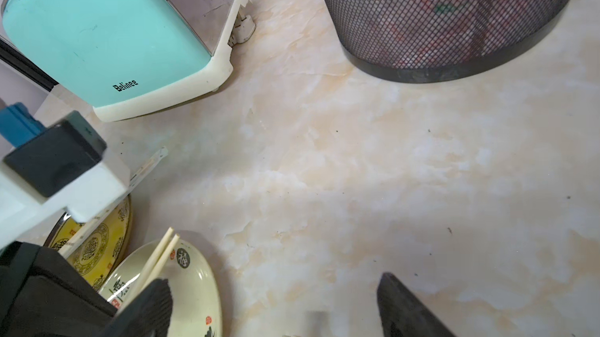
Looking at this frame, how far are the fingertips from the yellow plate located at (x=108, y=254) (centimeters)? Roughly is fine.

28 cm.

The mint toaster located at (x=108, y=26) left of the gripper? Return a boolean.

True

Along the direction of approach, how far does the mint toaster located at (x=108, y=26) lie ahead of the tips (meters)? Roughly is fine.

0.25 m.

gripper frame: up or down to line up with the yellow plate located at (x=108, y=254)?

Down.

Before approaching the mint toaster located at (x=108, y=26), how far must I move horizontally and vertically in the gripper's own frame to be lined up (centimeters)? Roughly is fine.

Left: 18 cm, up: 6 cm.

